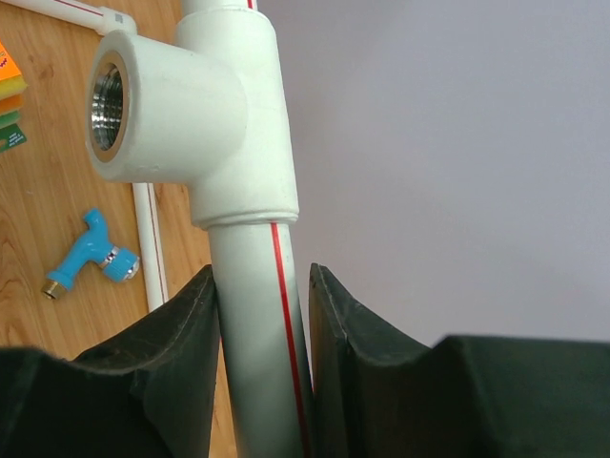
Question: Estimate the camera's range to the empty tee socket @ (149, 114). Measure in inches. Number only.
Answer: 3.6

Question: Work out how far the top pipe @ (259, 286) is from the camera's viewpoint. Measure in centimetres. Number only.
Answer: 11.3

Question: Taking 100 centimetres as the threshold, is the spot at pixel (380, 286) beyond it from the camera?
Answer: no

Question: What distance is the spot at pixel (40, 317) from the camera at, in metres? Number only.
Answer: 0.400

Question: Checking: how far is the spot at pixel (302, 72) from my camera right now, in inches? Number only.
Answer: 22.5

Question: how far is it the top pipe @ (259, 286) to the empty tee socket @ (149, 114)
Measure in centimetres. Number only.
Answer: 5.3

